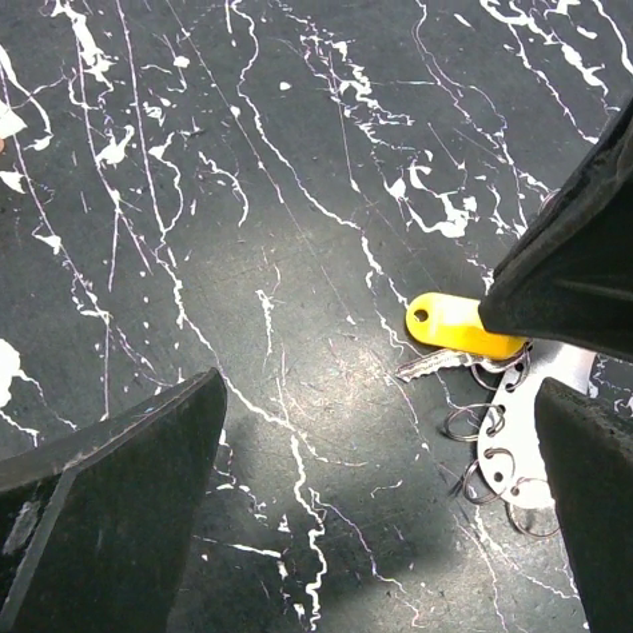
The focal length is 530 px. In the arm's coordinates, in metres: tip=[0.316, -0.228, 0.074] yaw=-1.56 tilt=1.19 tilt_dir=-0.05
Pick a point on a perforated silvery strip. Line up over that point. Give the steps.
Perforated silvery strip: at (516, 477)
Going straight down, the gripper lands at: (355, 418)
Gap right in the image ≈ 0.064 m
Gap up in the image ≈ -0.022 m
Image right, in the arm's axes = (cos(yaw), sin(yaw)) = (cos(-1.56), sin(-1.56)) = (0.011, -1.000)
Image up, in the arm's axes = (-sin(yaw), cos(yaw)) = (1.000, 0.011)
Move = gap right * image right + gap up * image up = 0.064 * (0.011, -1.000) + (-0.022) * (1.000, 0.011) = (-0.021, -0.064) m
Target = tip + move = (0.316, -0.228) + (-0.021, -0.064) = (0.295, -0.292) m
Length of the move = sqrt((-0.021)^2 + (-0.064)^2) = 0.067 m
Lined up before the move (within 0.02 m)? 0.067 >= 0.02, so no
